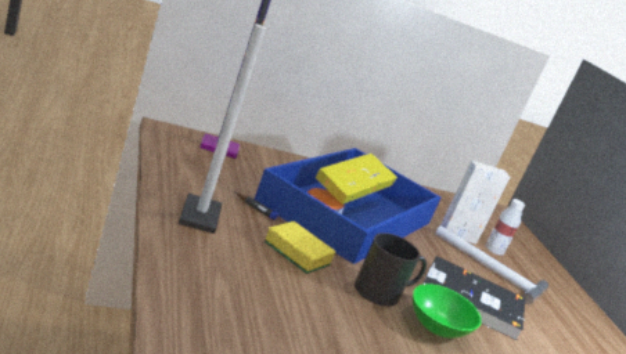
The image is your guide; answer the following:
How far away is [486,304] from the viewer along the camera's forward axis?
1.272 metres

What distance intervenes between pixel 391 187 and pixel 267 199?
0.386 meters

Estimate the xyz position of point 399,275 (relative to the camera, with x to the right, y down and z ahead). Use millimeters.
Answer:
(153, 176, 1169)

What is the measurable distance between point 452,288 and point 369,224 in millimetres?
269

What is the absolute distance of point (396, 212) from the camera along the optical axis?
1.597m

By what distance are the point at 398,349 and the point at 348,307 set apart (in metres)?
0.118

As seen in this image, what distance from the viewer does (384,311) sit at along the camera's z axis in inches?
46.37

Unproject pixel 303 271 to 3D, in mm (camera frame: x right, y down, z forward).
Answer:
(-16, 172, 1210)

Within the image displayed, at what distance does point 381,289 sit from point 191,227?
1.171ft

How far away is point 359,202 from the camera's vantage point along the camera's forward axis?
1.573 metres

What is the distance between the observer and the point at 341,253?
1.309 m

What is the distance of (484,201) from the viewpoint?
1543mm

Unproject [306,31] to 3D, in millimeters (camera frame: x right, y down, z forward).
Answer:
(-14, -377, 1755)

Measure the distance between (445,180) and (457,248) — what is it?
554mm

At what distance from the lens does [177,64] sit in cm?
173.3

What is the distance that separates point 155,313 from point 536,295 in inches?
32.50

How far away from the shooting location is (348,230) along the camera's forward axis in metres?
1.292

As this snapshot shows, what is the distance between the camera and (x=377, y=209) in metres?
1.573
